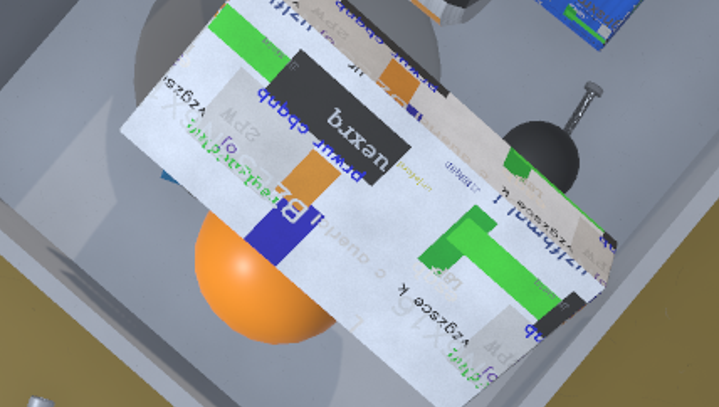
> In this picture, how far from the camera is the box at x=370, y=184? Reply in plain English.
Somewhere near 59.8 cm.
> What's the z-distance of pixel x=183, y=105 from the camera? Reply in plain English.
Approximately 60.4 cm.
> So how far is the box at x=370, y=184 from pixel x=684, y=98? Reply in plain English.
That's roughly 23.5 cm.
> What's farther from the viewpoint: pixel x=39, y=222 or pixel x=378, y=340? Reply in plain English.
Pixel x=39, y=222 is deeper.
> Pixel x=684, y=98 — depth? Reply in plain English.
76.9 cm.
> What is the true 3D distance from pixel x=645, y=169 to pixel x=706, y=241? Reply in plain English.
It comes to 4.6 cm.
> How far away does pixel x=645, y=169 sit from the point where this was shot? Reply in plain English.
That's 76.5 cm.
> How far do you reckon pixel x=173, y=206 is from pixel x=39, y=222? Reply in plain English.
Just about 6.8 cm.
